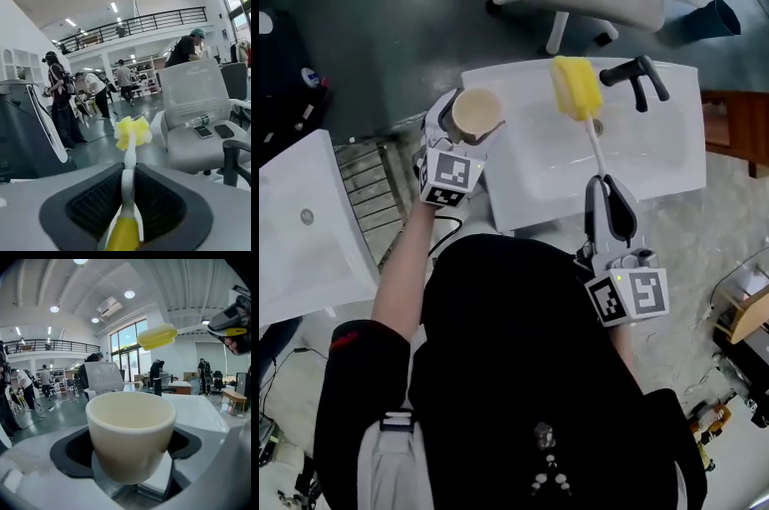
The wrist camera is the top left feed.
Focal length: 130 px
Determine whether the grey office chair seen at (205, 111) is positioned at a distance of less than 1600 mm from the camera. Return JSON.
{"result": true}
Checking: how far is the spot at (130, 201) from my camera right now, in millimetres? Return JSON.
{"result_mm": 104}
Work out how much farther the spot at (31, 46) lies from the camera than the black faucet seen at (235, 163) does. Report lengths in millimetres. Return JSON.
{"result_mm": 2015}
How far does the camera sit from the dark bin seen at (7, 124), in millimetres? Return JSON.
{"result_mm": 680}
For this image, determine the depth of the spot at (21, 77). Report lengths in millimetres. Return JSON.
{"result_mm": 1925}
